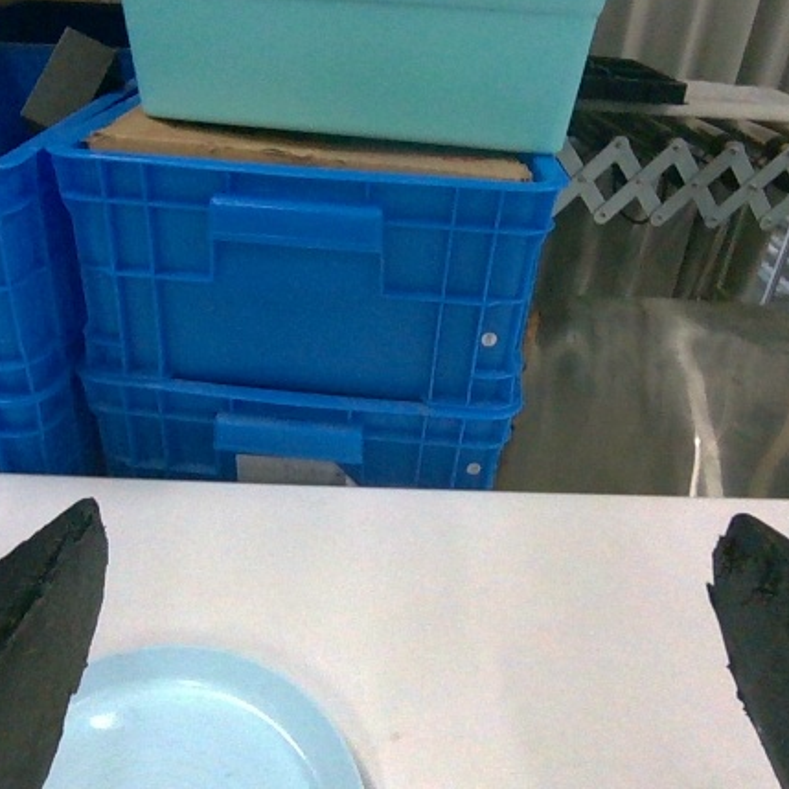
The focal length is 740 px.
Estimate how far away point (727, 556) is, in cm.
9.8
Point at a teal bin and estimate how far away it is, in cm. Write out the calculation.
Pixel: (359, 45)
Opposite edges: (128, 32), (584, 67)
Apparent size = √((584 − 128)² + (67 − 32)²) = 457 px
Real size ≈ 30.1 cm
Distance from the camera = focal length × real size / apparent size = 740 × 30.1 / 457 = 48.7 cm
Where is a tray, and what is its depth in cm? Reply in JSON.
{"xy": [205, 723], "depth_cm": 33.8}
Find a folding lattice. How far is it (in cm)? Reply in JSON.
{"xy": [699, 182], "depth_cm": 115.8}
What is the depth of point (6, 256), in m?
0.43
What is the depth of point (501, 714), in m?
0.35
